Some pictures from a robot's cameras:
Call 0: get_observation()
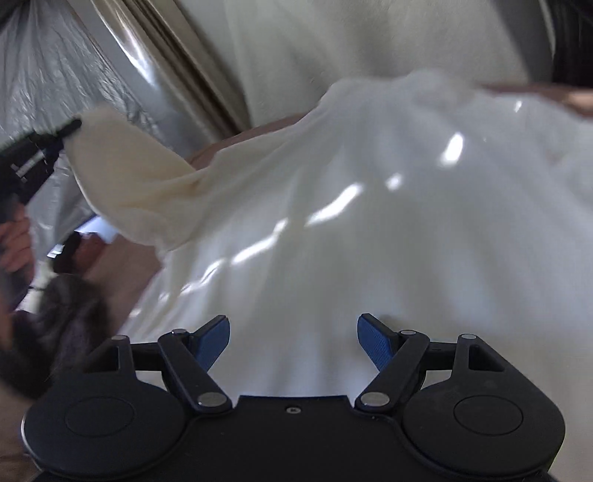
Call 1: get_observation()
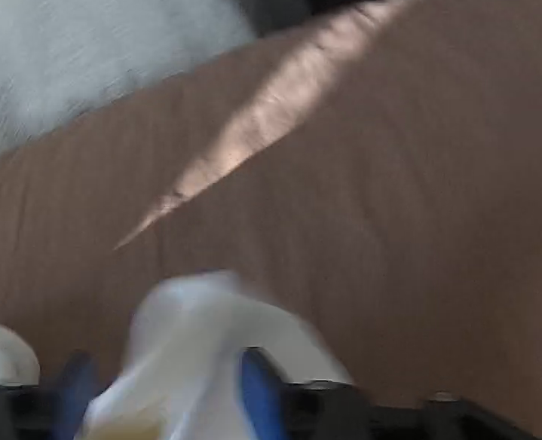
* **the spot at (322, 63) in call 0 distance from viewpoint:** 592 millimetres
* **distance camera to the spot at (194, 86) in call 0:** 1028 millimetres
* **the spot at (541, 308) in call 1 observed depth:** 245 millimetres
